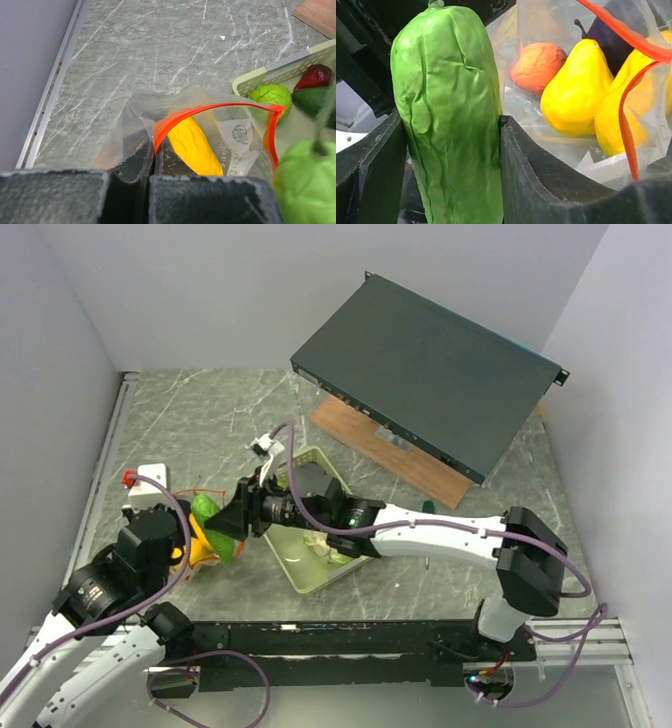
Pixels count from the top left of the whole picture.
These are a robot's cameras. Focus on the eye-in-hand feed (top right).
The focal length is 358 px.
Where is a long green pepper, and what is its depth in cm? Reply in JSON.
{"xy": [445, 71], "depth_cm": 12.4}
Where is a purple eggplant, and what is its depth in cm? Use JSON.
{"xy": [609, 40], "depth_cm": 30.9}
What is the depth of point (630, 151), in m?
0.255
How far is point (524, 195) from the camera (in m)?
0.088
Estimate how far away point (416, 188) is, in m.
0.321
